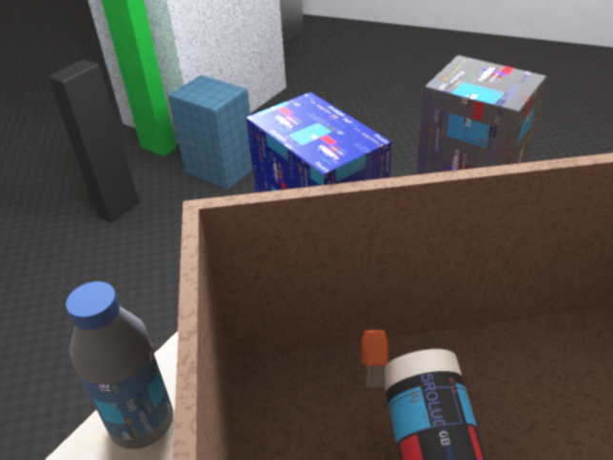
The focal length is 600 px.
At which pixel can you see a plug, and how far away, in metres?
(374, 357), 0.394 metres

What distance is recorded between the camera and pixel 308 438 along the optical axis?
1.497ft

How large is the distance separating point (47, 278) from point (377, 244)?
1756mm

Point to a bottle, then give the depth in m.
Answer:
[118,367], 0.398 m

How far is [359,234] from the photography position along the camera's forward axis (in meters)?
0.44

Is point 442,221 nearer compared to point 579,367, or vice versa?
point 442,221

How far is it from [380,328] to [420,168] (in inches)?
5.74

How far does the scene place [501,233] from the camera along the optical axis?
0.46 meters

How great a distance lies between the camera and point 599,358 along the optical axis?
497 millimetres

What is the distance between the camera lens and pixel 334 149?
0.44m

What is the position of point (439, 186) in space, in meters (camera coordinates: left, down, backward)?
(-0.094, -0.031, -0.420)

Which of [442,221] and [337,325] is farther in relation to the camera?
[337,325]

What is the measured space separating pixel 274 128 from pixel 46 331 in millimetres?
1561

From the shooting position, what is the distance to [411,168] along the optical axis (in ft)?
7.63

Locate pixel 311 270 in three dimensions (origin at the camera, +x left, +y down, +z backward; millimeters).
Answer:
(-4, 31, -458)

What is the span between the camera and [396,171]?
231.6cm

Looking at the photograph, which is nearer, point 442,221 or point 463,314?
point 442,221

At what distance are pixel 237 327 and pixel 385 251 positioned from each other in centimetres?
13.7

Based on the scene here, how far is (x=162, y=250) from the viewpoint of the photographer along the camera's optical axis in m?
2.03
